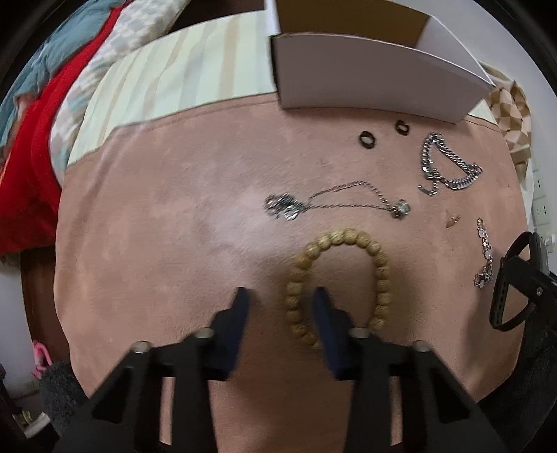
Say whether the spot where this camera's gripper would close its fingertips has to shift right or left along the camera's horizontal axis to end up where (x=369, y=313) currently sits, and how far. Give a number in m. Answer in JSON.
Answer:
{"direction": "right", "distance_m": 0.059}

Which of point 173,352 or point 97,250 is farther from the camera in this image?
point 97,250

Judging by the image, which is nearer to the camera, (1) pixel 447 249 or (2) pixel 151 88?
(1) pixel 447 249

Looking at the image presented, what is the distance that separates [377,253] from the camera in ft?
0.423

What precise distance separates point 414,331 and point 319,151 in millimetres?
147

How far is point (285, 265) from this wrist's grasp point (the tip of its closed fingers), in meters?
0.018

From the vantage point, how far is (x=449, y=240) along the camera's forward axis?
12.7cm

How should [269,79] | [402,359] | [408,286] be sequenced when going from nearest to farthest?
[402,359] → [408,286] → [269,79]

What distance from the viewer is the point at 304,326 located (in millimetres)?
126

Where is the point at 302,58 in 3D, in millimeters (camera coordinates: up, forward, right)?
(107, 95, 14)

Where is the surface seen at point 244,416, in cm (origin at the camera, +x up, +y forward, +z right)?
(-13.9, 12.0, -2.7)

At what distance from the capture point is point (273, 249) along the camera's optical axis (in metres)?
0.134

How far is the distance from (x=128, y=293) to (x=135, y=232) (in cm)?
5.0

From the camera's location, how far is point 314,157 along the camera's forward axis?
14.0 cm

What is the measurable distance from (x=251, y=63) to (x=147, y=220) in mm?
173

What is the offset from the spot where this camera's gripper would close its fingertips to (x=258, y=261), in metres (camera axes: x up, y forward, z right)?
(0.019, 0.003, -0.013)

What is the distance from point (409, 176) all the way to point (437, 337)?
12.7 centimetres

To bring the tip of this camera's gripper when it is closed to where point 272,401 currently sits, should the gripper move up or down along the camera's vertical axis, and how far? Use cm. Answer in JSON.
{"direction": "down", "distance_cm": 8.5}

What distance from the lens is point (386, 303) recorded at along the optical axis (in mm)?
125

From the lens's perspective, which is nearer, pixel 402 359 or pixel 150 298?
pixel 402 359

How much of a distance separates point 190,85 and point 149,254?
0.532ft

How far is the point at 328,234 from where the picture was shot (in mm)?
132

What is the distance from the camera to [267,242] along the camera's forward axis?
13.5cm

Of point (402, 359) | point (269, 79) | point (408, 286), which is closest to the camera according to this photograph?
point (402, 359)

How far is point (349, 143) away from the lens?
0.140 metres

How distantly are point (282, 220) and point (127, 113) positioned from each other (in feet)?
0.683

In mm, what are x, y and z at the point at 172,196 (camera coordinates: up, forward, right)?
(30, 143, -80)
